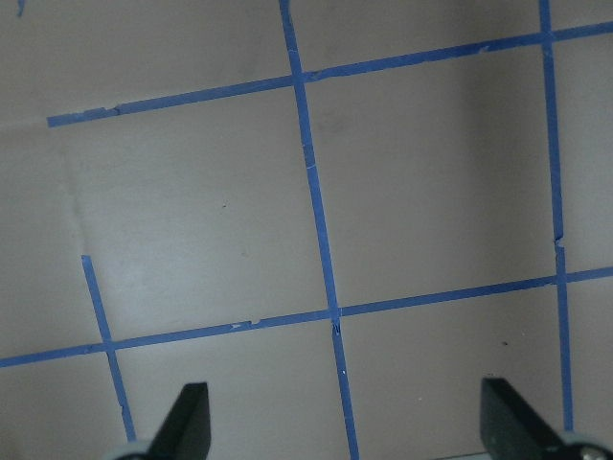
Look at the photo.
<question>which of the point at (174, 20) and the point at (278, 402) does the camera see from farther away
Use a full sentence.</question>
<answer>Of the point at (174, 20) and the point at (278, 402), the camera is farther from the point at (278, 402).</answer>
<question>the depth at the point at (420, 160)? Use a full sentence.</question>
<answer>By my estimate, the point at (420, 160) is 442 millimeters from the camera.</answer>
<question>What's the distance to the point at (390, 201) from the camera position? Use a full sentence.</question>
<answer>From the lens, the point at (390, 201) is about 450 millimeters away.</answer>
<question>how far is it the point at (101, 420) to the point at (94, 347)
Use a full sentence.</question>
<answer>The actual distance between the point at (101, 420) and the point at (94, 347) is close to 89 millimeters.</answer>
